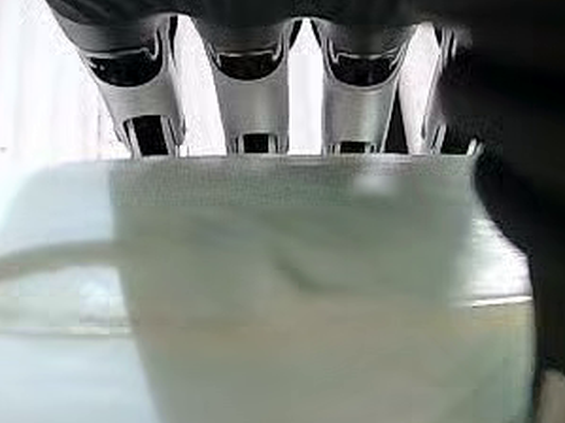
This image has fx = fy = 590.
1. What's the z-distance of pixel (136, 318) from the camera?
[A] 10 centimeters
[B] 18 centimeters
[A] 10 centimeters
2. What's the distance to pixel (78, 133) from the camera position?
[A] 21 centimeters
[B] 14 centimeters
[A] 21 centimeters
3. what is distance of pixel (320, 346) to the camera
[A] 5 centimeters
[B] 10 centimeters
[B] 10 centimeters
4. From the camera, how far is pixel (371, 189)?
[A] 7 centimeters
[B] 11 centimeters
[B] 11 centimeters
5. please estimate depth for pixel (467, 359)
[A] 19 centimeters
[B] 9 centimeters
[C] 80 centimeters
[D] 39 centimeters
[B] 9 centimeters
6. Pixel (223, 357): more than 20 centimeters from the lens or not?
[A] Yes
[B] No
[B] No
